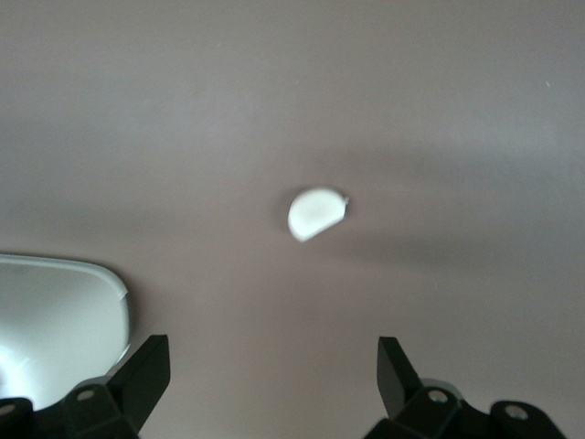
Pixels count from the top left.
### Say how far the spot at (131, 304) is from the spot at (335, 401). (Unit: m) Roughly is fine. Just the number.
0.29

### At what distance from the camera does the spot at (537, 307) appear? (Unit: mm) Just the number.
418

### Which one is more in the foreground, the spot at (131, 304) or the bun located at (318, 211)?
bun located at (318, 211)

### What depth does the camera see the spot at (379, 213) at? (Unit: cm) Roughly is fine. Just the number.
40

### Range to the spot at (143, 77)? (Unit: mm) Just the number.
376

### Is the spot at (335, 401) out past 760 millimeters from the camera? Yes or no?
no

